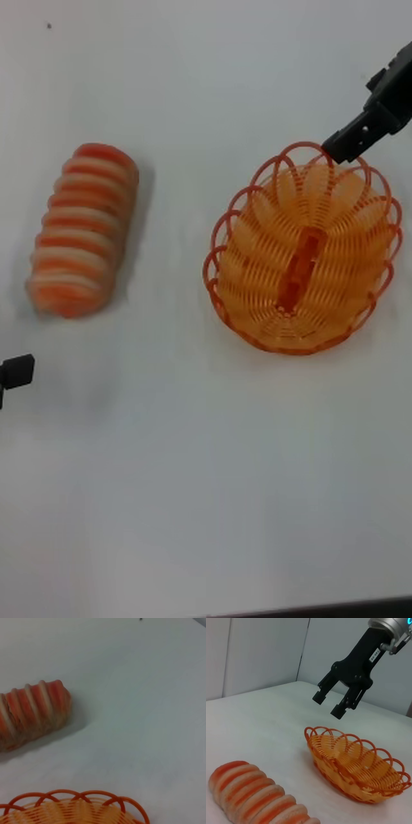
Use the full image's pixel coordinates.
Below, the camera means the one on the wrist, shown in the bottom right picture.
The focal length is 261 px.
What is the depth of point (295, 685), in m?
0.830
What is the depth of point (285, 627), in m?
0.715
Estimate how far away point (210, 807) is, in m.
0.279
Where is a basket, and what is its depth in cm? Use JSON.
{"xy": [355, 766], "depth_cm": 41.1}
